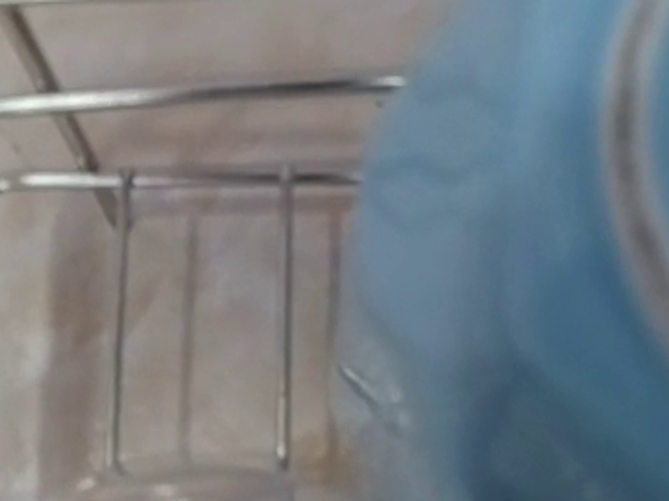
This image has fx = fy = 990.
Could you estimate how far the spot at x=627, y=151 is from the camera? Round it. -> I'd say 6 cm.
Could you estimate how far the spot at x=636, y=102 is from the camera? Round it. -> I'd say 6 cm.
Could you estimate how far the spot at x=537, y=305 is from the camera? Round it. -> I'd say 6 cm.
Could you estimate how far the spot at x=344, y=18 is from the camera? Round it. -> I'd say 21 cm.
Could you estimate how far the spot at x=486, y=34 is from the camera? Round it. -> I'd say 8 cm.
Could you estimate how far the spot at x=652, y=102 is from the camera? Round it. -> I'd say 6 cm.
